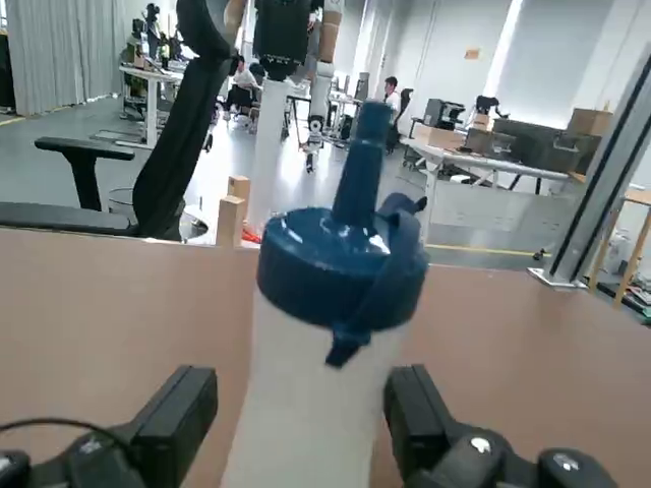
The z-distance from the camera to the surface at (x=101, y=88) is 607 cm.
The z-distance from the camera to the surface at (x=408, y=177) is 484 cm.
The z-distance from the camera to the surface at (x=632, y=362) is 40 cm.
